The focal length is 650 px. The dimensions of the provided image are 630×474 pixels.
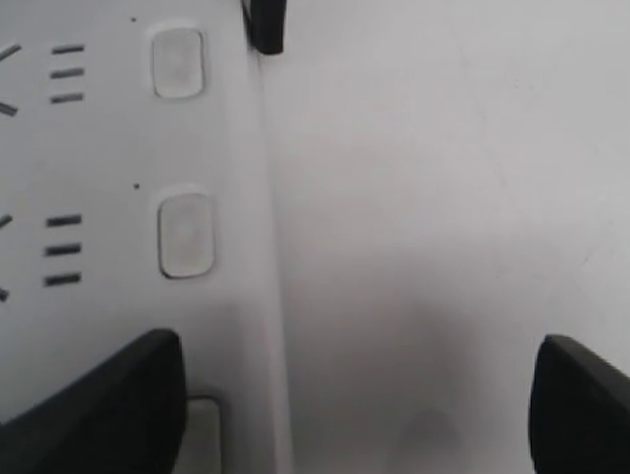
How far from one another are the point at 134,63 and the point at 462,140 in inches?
3.03

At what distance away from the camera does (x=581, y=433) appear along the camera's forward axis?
0.320ft

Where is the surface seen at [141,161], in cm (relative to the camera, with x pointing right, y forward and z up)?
(-3.6, 13.7, 1.6)

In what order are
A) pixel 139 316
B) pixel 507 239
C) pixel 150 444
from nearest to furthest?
pixel 150 444
pixel 139 316
pixel 507 239

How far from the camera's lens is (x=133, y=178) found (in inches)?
5.35

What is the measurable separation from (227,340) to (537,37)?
10.8 cm

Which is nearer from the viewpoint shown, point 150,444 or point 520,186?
point 150,444

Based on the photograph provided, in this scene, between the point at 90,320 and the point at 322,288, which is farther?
the point at 322,288

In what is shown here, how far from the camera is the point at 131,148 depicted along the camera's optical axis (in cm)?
13.8

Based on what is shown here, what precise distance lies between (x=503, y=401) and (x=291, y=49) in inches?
3.90

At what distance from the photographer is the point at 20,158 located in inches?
5.44

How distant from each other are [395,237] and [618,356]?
2.19 inches

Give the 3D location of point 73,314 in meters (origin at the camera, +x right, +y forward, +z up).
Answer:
(-0.046, 0.128, -0.015)

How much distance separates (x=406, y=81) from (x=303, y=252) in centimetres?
5.1

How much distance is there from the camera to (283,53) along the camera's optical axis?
16.7 cm

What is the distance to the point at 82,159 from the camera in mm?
137

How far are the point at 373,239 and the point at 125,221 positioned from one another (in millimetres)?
55

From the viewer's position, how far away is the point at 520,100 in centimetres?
15.9

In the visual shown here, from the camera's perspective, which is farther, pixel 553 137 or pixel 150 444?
pixel 553 137

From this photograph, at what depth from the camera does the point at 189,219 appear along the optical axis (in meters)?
0.133

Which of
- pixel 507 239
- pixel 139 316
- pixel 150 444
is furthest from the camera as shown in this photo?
pixel 507 239

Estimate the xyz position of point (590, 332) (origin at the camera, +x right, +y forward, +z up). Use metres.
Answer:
(0.062, 0.143, -0.021)

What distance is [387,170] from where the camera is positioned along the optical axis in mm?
157
